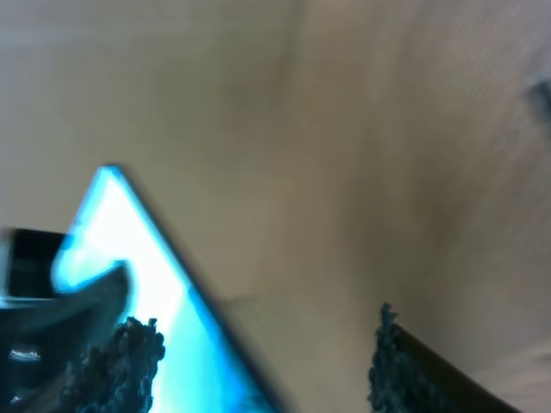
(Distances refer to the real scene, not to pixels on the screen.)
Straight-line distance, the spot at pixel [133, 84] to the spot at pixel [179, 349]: 13.5 inches.
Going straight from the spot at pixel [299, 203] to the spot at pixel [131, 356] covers 19.4 inches.
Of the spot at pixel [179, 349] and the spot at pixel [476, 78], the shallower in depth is the spot at pixel [179, 349].
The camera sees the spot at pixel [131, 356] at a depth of 3.0 inches.
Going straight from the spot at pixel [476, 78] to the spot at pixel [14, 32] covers 14.8 inches.
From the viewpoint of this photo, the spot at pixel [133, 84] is 15.7 inches away.
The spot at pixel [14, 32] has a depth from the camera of 12.6 inches.
